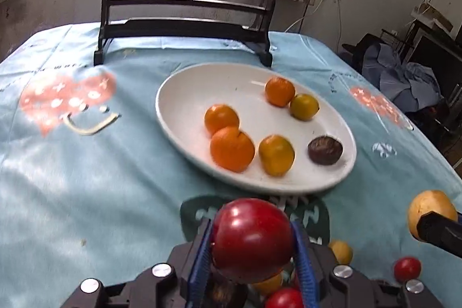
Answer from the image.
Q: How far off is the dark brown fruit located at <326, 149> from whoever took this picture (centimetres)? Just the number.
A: 28.4
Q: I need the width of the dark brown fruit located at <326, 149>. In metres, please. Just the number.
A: 0.043
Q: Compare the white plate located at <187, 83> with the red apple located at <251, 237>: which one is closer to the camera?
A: red apple
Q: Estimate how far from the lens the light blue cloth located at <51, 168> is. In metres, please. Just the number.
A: 0.188
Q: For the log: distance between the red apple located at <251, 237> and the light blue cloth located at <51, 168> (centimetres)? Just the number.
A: 22.5
